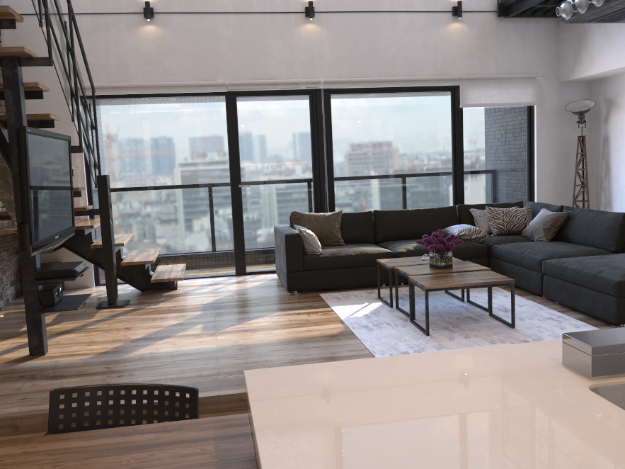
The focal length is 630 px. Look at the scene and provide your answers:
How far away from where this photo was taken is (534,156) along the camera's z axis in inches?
297

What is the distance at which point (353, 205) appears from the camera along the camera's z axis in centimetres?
729

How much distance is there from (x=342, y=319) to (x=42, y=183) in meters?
2.37

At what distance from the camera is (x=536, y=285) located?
17.6 ft

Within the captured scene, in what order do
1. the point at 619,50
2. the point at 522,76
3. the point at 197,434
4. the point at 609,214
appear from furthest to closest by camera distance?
1. the point at 522,76
2. the point at 619,50
3. the point at 609,214
4. the point at 197,434

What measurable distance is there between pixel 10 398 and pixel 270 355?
1.53 m

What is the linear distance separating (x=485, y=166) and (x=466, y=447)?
6.72 m

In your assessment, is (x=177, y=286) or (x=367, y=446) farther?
(x=177, y=286)

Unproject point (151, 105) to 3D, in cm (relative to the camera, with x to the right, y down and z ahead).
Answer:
(-174, -140, 678)

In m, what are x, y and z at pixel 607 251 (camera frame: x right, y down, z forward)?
(2.56, 0.15, 5.43)

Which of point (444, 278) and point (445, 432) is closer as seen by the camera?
point (445, 432)

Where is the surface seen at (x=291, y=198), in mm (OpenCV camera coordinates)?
(-242, -416, 7152)

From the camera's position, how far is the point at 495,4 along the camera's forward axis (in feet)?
23.7

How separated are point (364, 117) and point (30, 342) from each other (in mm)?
4366

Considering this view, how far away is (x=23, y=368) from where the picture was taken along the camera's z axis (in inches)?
159

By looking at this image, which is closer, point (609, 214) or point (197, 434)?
point (197, 434)

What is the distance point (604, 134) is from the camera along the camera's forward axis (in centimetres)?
730

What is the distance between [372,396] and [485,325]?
3.34 m

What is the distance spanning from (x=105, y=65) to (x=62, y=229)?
109 inches

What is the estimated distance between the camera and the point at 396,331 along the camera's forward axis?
449 centimetres

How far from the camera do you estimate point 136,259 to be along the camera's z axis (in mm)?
6130

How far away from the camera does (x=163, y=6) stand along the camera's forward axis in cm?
663

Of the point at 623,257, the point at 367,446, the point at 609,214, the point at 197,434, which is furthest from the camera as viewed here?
the point at 609,214
